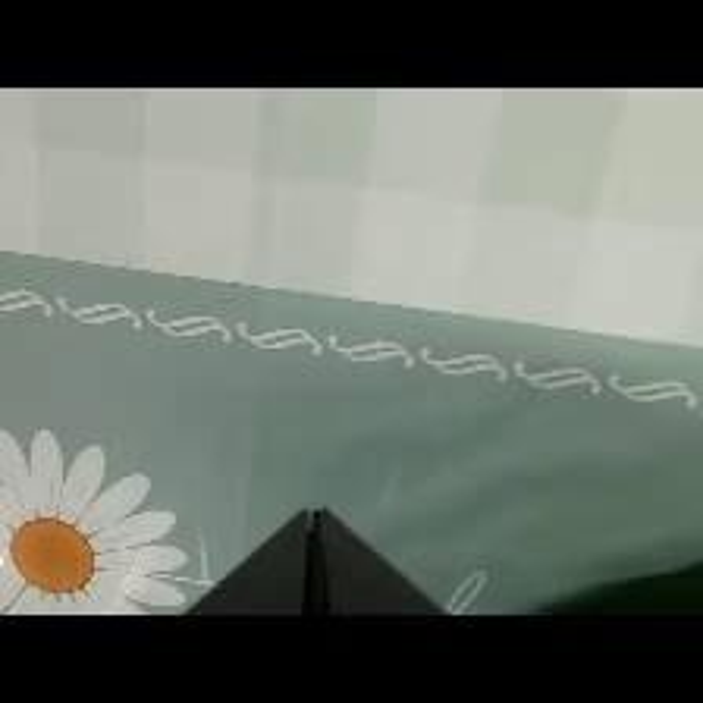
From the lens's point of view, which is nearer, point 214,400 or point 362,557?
point 362,557

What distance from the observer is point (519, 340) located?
28.0 cm

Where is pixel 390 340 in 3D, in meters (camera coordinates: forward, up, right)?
(0.285, 0.020, 0.034)

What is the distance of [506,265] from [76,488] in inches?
8.12

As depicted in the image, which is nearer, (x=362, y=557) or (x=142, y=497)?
(x=362, y=557)

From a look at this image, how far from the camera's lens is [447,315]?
0.279 meters

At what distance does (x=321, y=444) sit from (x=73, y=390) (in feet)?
0.352

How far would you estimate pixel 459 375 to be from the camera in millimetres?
287

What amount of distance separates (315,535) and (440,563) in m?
0.159

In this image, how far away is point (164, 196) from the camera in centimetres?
27.1

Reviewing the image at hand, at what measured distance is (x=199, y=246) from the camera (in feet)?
0.910

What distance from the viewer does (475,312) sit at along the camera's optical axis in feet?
0.910

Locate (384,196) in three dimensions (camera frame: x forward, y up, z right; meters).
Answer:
(0.264, 0.072, 0.029)

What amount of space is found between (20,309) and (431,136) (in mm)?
174

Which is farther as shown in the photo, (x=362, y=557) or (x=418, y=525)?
(x=418, y=525)

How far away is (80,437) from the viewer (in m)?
0.313

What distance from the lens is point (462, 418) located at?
294 mm

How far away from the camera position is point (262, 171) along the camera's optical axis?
0.265m

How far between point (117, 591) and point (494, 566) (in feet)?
0.571

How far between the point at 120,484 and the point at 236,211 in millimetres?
132

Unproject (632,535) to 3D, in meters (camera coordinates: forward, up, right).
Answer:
(0.305, -0.061, 0.138)
